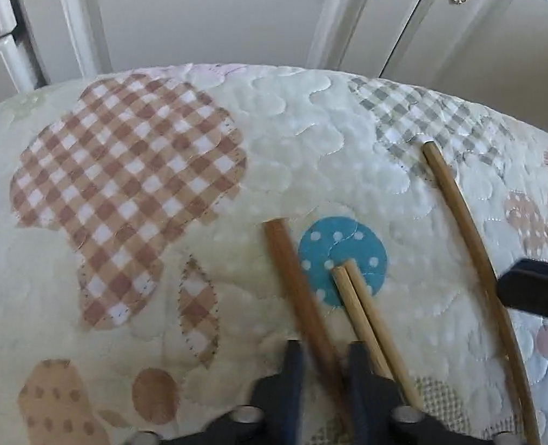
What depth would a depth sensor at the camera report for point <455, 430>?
4.4 inches
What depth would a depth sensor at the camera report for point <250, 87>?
7.3 inches
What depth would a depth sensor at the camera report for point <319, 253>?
5.7 inches
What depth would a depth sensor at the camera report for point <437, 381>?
4.8 inches
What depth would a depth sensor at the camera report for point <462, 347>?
5.2 inches
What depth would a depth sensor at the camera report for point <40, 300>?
4.7 inches
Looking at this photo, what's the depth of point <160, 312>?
4.9 inches
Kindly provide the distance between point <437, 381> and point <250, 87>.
7.2 inches
